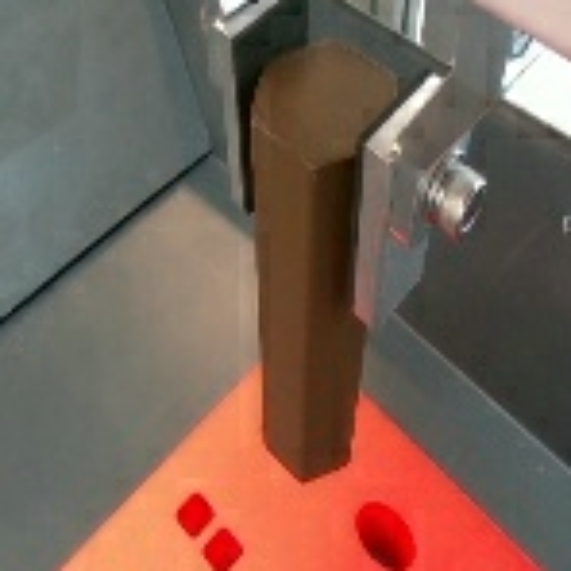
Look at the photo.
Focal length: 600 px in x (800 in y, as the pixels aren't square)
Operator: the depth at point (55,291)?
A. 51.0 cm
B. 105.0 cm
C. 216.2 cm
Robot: A
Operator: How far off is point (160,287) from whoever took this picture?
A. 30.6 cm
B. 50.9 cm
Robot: B
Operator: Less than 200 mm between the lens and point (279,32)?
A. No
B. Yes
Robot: B
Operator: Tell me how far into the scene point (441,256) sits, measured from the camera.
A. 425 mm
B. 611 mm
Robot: A
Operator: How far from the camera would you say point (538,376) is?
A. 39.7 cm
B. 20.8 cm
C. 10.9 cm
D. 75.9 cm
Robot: A
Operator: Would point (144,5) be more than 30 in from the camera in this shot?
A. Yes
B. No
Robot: B
